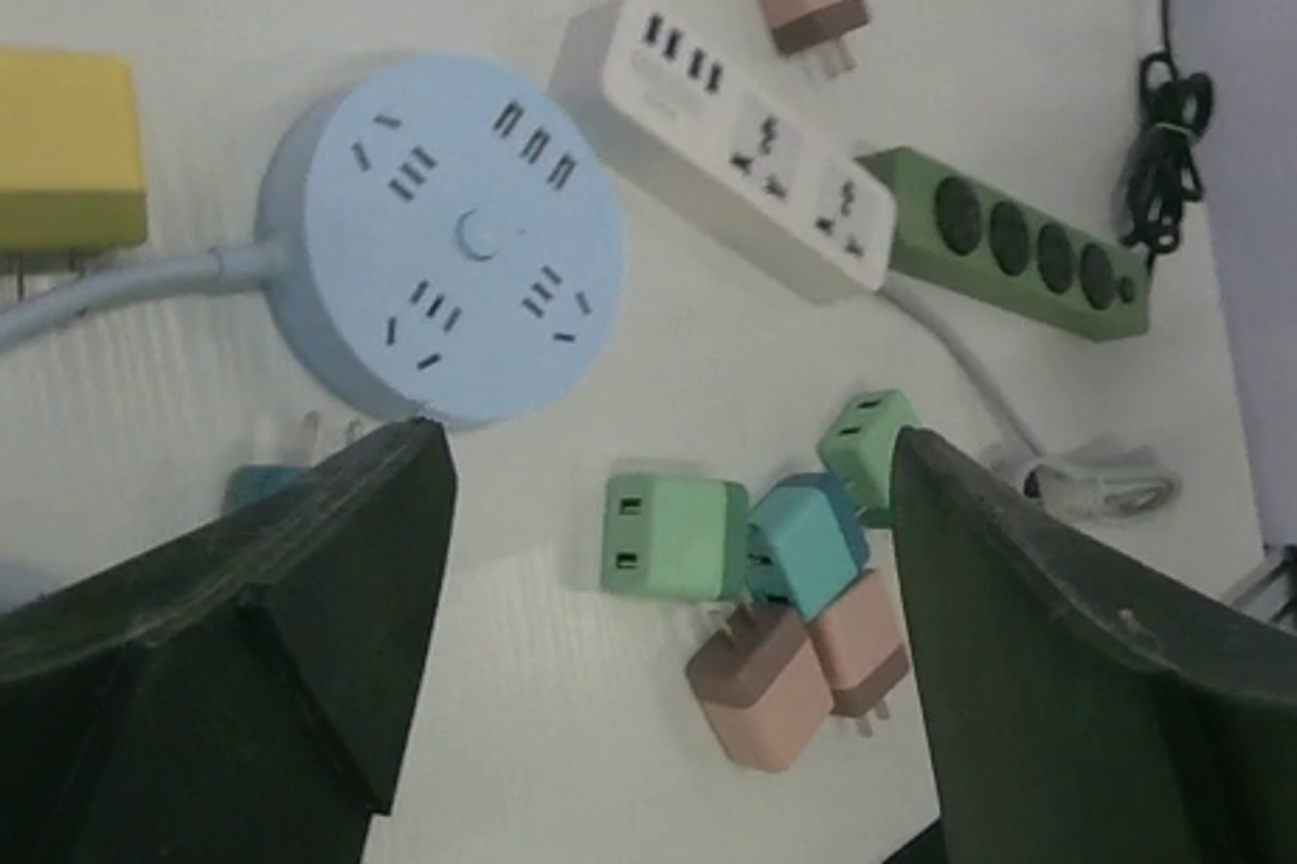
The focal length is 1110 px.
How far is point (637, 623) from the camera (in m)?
0.38
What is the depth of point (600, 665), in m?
0.36
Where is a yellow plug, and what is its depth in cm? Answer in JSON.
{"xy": [35, 150], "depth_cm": 24.1}
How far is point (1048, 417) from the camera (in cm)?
59.4
